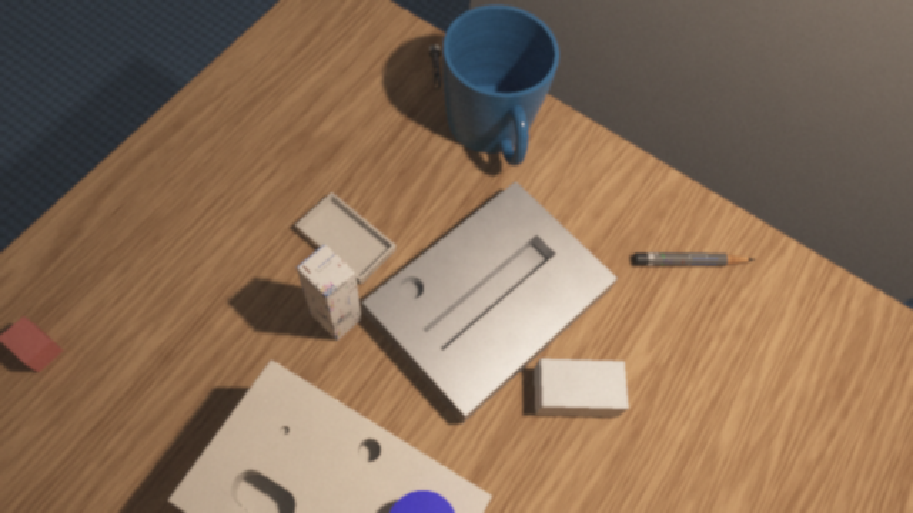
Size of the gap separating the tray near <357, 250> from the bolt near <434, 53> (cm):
13 centimeters
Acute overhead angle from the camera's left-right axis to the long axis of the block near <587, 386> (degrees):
1 deg
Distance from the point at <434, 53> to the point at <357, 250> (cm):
20 centimeters
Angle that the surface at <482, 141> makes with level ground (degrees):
82 deg
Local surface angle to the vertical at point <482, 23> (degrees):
2 deg
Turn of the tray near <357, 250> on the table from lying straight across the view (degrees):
41 deg
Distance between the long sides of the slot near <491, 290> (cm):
2 centimeters
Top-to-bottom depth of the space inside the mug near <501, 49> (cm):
8 centimeters
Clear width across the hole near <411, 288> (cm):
2 centimeters
